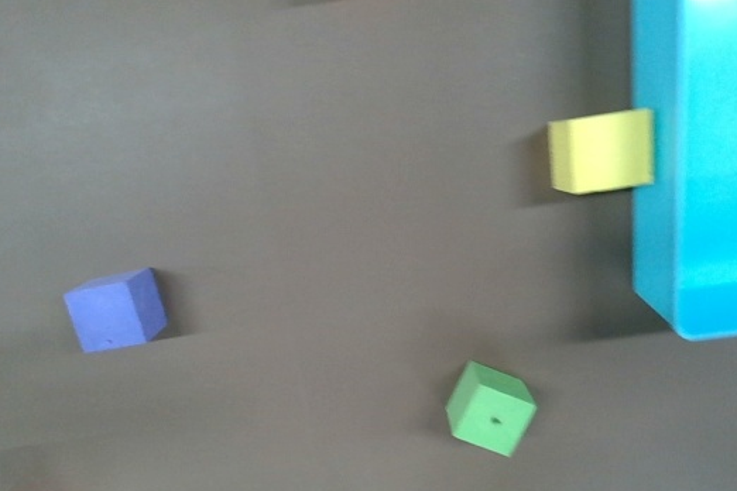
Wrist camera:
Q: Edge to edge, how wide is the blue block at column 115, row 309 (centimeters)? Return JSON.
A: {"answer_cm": 8.2}
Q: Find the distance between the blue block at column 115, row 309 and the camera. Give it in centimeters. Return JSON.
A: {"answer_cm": 49.7}
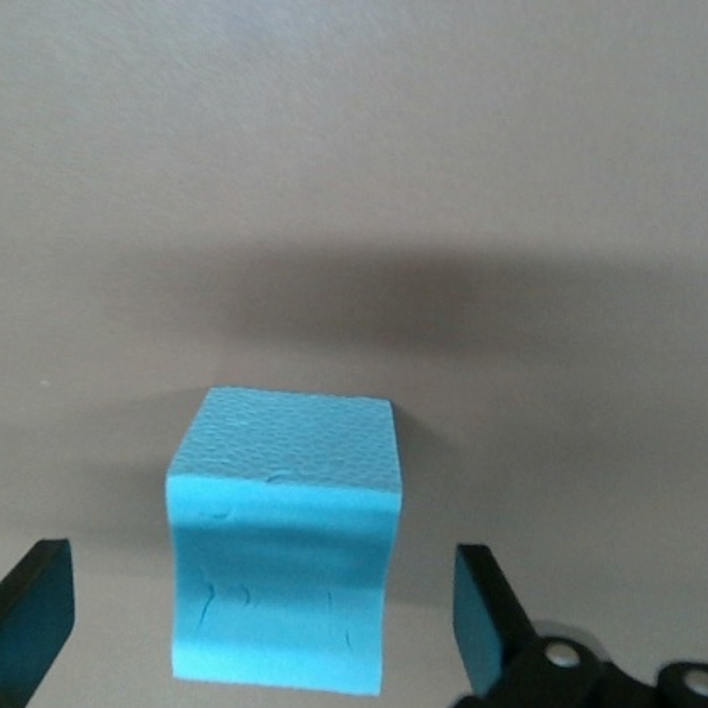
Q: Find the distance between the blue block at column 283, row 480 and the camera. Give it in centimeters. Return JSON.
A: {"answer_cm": 17.2}
